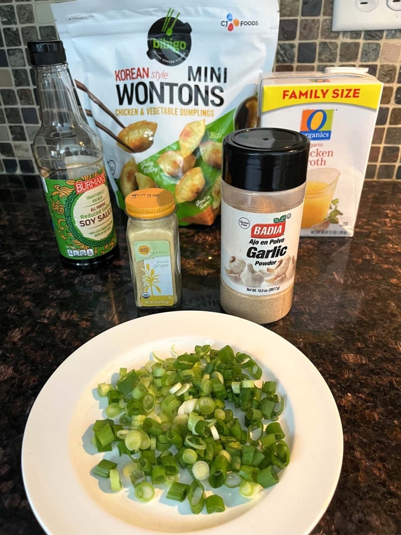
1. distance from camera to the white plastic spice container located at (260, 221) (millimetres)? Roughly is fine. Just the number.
544
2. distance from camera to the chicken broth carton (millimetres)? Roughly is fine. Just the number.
666
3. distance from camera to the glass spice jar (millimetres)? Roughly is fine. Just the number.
595
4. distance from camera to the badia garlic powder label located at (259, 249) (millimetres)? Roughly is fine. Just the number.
559
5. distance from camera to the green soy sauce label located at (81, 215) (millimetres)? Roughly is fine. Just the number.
649
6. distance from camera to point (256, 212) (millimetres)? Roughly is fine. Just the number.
543
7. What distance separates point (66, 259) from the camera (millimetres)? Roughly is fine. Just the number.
688
